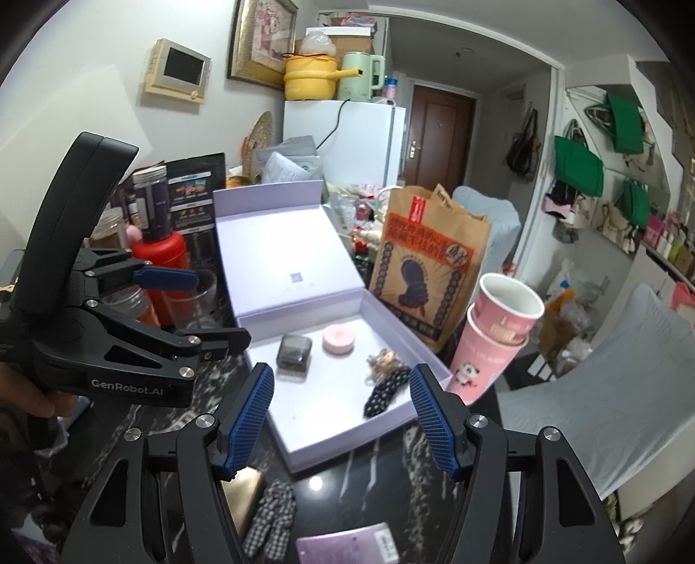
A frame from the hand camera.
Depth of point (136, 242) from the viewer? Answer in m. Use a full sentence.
In this image, the depth of point (136, 242) is roughly 0.349 m.
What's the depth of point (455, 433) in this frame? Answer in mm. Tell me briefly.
In camera coordinates, point (455, 433) has a depth of 71 mm.
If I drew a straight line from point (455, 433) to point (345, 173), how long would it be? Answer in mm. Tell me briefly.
As the crow flies, point (455, 433) to point (345, 173) is 1111 mm.
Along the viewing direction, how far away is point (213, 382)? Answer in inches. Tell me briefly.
Point (213, 382) sits 13.1 in from the camera.
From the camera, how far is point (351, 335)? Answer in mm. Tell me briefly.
Point (351, 335) is at a depth of 410 mm.
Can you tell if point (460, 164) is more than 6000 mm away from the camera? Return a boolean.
False
